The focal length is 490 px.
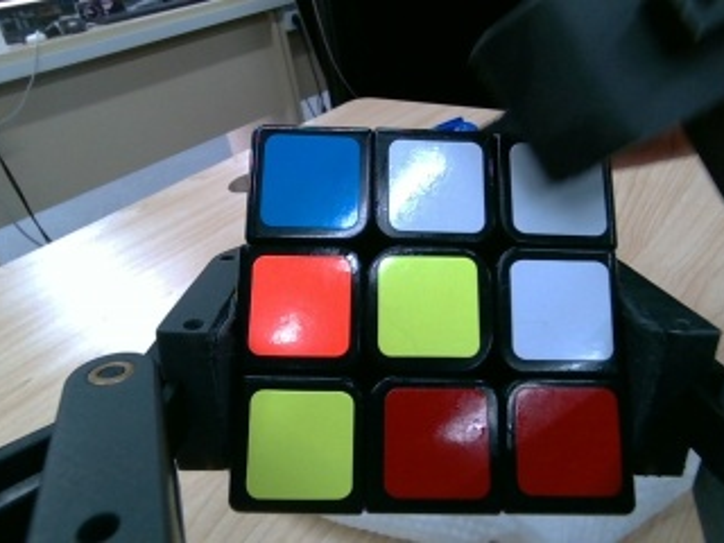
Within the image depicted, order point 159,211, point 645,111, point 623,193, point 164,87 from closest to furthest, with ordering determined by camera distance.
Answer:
point 645,111 → point 623,193 → point 159,211 → point 164,87

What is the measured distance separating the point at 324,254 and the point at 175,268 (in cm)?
32.5

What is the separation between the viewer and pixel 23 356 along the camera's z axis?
0.309 m

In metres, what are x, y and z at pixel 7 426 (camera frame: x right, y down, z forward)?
(-0.189, 0.083, 0.259)

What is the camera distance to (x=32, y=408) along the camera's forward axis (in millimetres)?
267

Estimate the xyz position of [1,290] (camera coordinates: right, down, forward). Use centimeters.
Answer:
(-28.5, 1.5, 38.3)

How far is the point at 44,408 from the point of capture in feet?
0.873

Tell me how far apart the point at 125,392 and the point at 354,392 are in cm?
3.1

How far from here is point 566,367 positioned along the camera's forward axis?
70 mm

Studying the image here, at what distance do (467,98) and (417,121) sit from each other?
0.775m

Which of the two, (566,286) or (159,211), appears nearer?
(566,286)

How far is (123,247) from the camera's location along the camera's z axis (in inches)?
16.19

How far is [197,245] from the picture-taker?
1.295ft

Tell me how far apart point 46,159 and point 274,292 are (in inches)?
62.96

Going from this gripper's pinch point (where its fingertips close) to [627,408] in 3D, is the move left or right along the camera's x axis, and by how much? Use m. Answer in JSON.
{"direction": "right", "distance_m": 0.028}

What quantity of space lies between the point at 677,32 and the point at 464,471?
6.4cm

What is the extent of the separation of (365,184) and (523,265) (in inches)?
1.04

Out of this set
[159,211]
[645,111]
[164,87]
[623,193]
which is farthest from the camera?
[164,87]

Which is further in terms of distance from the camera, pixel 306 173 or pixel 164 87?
pixel 164 87

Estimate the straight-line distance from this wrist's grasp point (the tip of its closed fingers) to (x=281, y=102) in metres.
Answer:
1.951

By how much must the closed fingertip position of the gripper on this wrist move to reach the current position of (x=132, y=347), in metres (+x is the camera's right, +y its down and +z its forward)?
(-0.150, 0.044, 0.187)

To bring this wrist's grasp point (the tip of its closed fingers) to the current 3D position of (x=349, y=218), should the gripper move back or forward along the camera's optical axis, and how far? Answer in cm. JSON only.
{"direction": "back", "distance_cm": 3.6}

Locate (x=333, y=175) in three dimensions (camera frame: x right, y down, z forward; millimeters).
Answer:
(-4, -15, 75)

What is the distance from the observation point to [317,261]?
0.248ft

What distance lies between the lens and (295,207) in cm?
7.6

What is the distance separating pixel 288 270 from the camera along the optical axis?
0.250 feet

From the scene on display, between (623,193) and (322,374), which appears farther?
(623,193)
